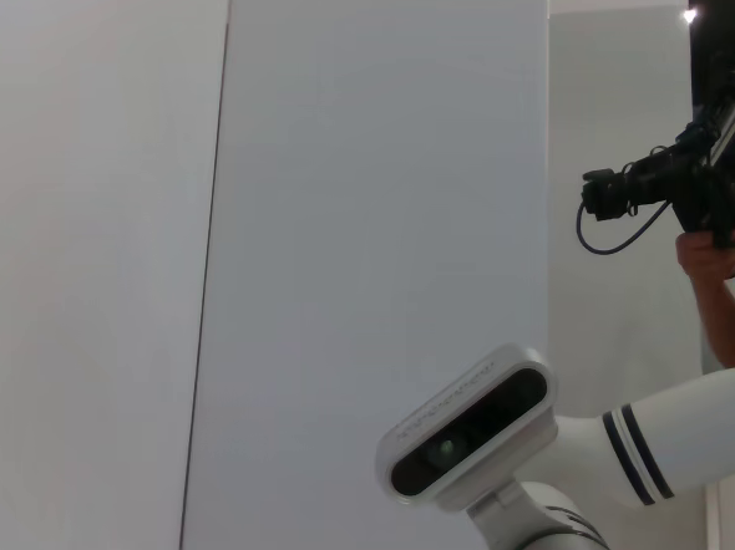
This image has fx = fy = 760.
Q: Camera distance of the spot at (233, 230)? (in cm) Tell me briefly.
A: 90.9 cm, roughly.
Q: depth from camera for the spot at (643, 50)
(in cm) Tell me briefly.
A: Depth: 213.6 cm.
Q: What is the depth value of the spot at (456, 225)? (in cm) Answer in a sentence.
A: That's 86.3 cm.
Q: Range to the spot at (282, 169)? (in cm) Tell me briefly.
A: Estimated at 92.0 cm.
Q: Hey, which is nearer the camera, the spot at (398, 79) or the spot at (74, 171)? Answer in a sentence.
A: That's the spot at (74, 171).
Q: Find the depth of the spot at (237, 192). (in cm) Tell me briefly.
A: Roughly 92.2 cm.
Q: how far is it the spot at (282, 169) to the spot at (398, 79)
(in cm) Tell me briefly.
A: Estimated: 17.8 cm.
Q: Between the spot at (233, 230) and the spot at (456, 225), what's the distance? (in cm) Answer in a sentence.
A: My estimate is 26.6 cm.
